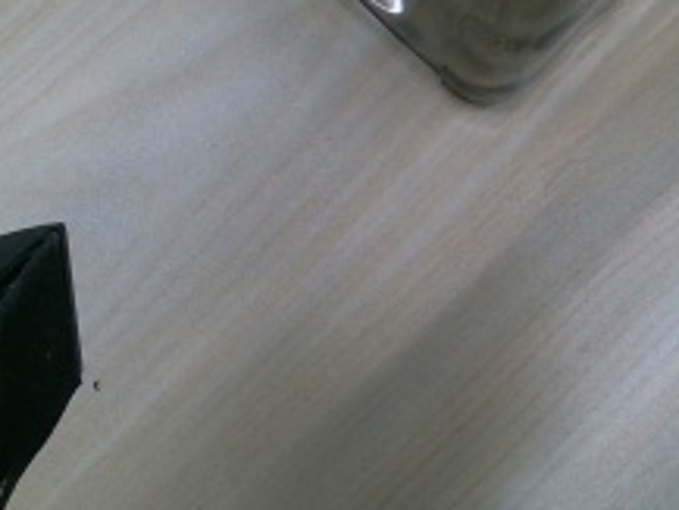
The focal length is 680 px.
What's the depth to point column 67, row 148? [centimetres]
About 14.6 centimetres.
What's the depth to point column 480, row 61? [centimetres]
About 12.6 centimetres.
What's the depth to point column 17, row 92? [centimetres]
About 14.7 centimetres.
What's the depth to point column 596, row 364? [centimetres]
About 14.0 centimetres.
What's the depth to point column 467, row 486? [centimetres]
About 13.7 centimetres.
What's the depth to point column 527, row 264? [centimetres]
About 14.2 centimetres.
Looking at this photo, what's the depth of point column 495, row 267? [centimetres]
About 14.2 centimetres.
